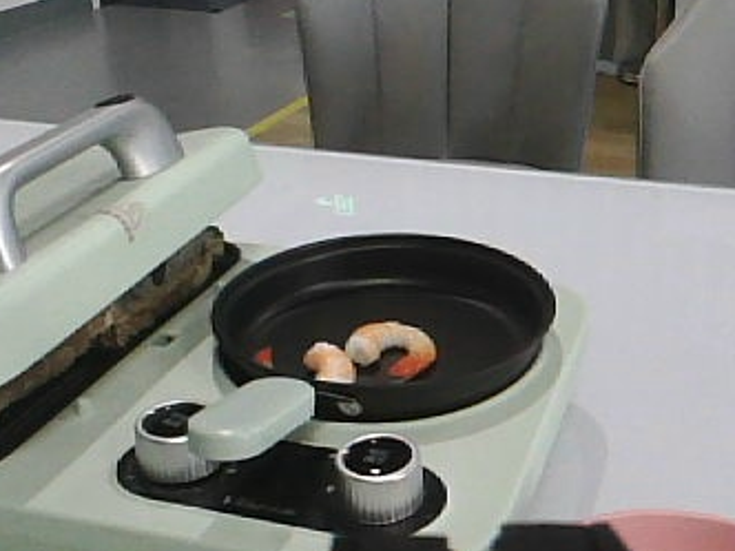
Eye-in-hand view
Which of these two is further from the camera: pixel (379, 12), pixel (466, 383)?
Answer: pixel (379, 12)
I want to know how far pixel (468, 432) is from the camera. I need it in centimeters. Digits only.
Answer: 44.6
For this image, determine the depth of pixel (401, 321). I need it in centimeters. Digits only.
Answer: 54.7
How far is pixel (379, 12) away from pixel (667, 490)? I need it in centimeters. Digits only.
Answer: 135.9
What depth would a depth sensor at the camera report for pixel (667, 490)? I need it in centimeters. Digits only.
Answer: 50.1
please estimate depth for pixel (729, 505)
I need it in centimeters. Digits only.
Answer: 48.8
